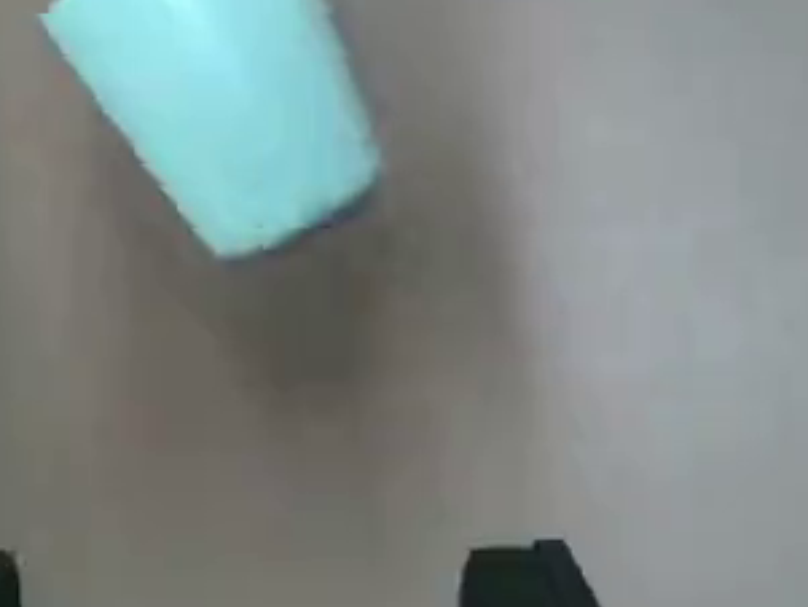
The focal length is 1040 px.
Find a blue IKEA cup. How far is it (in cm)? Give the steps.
Pixel: (202, 41)
Edges: (130, 142), (330, 17)
Apparent size = √((330 − 130)² + (142 − 17)²) = 236 px
Actual size ≈ 6.5 cm
Distance = focal length × actual size ÷ apparent size = 1040 × 6.5 ÷ 236 = 28.6 cm
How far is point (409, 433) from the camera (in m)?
0.33
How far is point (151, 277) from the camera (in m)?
0.34
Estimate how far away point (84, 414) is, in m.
0.34
